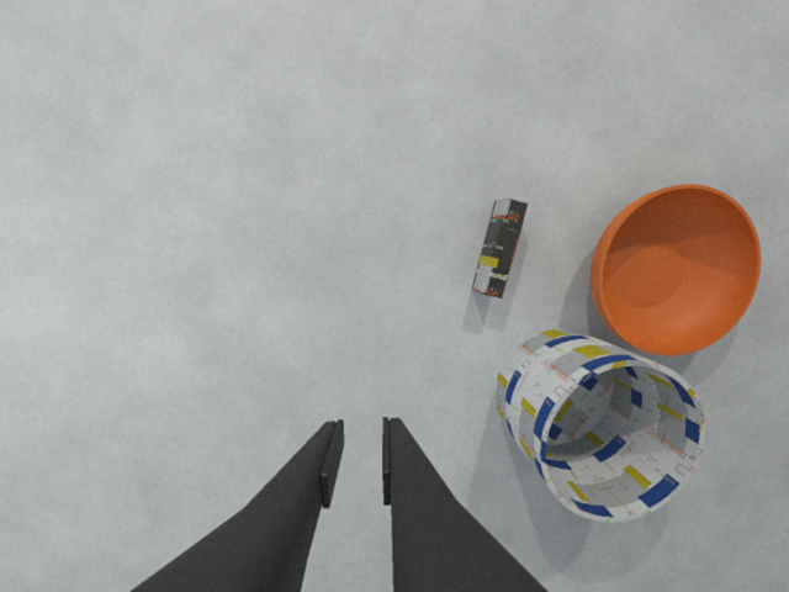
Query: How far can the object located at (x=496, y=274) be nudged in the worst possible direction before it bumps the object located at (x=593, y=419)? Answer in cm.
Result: 4.8 cm
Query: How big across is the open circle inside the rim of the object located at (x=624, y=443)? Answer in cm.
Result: 10.0 cm
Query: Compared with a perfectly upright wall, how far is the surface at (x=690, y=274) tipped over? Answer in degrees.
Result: 65°
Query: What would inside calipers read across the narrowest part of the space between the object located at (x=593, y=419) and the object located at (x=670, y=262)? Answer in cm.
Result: 0.7 cm
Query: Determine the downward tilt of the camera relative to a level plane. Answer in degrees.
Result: 80°
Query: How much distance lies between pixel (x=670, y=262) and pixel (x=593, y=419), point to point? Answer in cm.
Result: 14.3 cm
